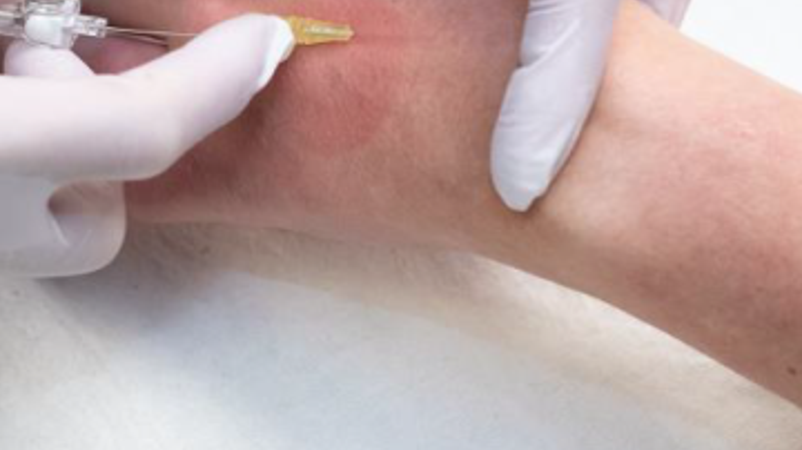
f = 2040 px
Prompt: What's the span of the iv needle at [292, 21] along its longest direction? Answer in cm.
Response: 4.7

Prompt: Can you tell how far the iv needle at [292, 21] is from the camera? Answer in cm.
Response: 39.5

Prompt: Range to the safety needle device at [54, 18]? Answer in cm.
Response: 38.1

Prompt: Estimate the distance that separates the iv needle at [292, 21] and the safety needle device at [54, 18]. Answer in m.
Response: 0.045

